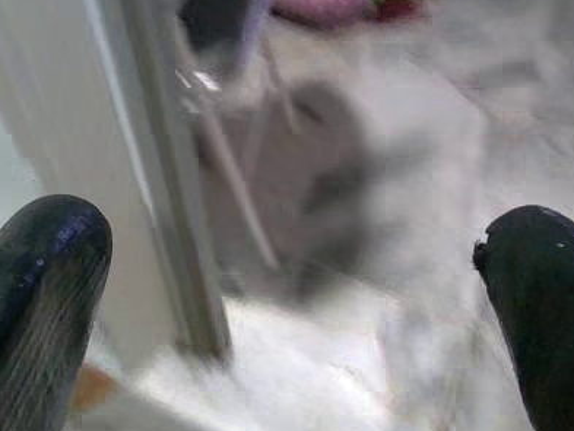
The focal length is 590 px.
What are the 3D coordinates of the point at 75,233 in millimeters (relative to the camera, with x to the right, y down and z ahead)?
(-33, 3, 89)

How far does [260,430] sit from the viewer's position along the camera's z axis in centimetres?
87.9

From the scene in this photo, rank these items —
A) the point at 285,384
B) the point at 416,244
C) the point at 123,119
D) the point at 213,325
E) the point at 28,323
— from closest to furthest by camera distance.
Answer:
the point at 28,323 → the point at 123,119 → the point at 213,325 → the point at 285,384 → the point at 416,244

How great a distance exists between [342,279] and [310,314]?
9.2 cm

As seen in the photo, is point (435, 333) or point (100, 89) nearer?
point (100, 89)

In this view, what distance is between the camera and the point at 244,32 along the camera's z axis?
2.885 ft

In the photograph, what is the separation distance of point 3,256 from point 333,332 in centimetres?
93.5

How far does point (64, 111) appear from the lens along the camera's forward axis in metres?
0.409

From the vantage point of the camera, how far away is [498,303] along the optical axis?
0.328 feet

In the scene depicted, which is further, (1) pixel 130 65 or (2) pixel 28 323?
(1) pixel 130 65

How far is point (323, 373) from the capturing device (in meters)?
0.936

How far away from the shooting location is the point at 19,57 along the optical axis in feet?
1.256

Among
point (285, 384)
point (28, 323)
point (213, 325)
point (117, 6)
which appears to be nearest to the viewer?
point (28, 323)

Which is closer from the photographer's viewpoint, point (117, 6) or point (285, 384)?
point (117, 6)

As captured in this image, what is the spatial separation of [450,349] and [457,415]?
0.347 ft

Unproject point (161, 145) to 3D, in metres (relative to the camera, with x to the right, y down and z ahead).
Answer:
(-0.112, -0.062, 0.517)

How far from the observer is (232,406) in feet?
2.955

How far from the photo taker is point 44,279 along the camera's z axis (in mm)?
74

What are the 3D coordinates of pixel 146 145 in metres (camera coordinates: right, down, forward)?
(-0.123, -0.062, 0.511)

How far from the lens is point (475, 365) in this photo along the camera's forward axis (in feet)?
3.097

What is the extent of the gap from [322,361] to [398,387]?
121 mm

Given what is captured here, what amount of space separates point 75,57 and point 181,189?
0.202m

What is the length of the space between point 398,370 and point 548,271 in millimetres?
898
